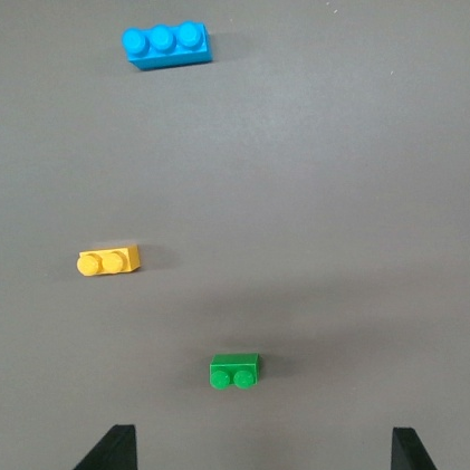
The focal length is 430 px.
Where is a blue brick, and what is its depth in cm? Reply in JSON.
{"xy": [157, 47], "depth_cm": 49.5}
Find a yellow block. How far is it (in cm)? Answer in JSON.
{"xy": [120, 259], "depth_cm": 53.8}
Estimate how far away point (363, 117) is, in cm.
55.8
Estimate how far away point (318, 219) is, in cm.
58.3
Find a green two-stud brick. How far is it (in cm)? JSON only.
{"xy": [237, 368], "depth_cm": 57.5}
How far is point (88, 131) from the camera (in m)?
0.556
